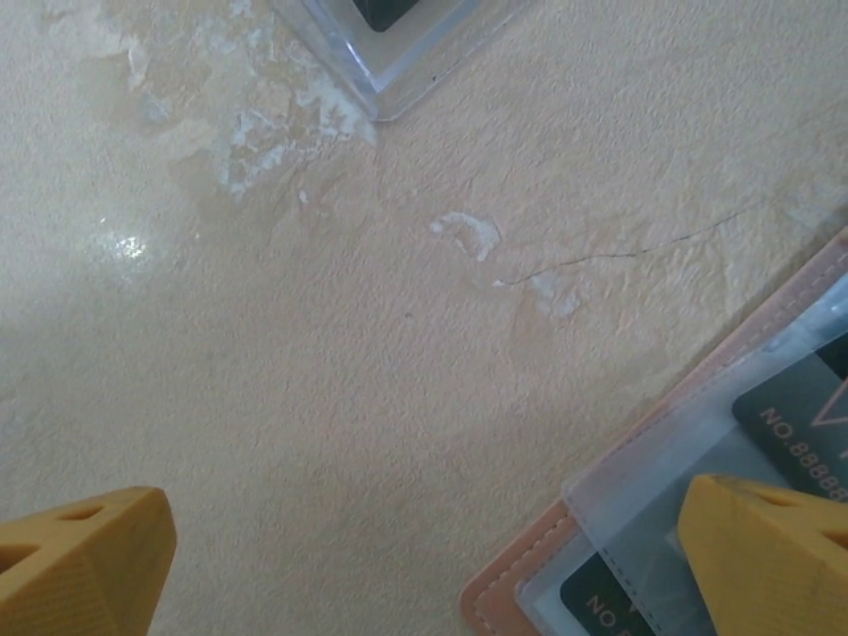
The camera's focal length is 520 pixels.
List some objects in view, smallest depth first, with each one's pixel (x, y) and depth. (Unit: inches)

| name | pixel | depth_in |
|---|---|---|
| black card | [798, 416] | 3.5 |
| clear plastic card sleeve | [773, 416] | 3.6 |
| black card | [592, 594] | 3.8 |
| pink leather card holder | [488, 604] | 4.1 |
| clear plastic card sleeve | [387, 54] | 4.6 |

